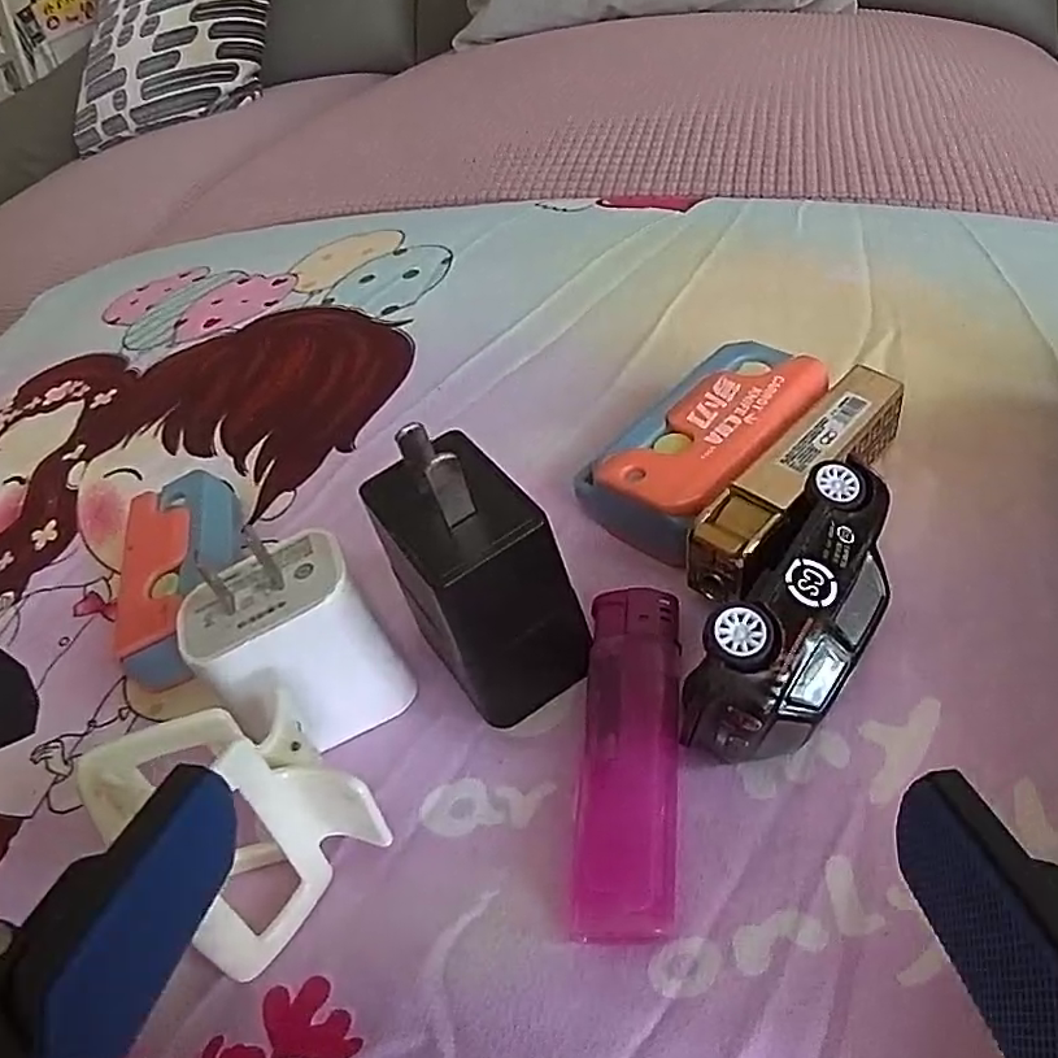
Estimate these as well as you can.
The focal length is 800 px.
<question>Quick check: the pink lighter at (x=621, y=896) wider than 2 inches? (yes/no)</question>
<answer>No.</answer>
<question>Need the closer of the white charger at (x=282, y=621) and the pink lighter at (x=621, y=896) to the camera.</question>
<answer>The pink lighter.</answer>
